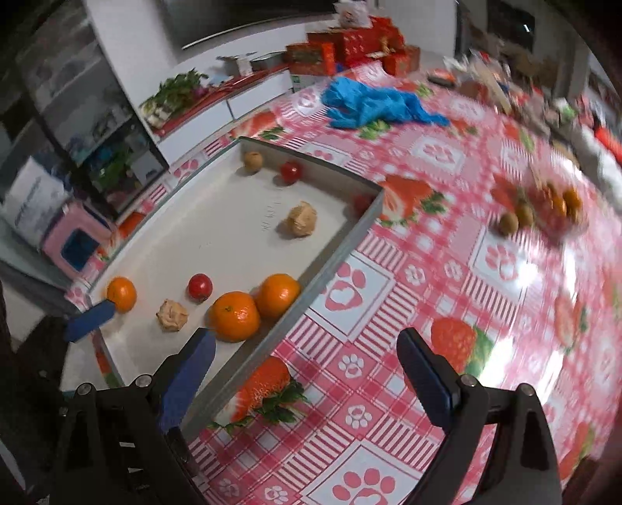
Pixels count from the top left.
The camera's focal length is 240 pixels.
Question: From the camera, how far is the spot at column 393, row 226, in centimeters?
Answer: 22.3 cm

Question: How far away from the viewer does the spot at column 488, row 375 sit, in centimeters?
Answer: 14.0 cm

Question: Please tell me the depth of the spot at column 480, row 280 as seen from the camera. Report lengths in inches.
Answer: 7.1 in

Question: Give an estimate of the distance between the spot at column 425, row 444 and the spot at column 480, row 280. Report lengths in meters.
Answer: 0.152 m

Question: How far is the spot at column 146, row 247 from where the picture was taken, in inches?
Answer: 9.6 in

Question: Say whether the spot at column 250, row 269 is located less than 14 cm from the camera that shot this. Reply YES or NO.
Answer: NO

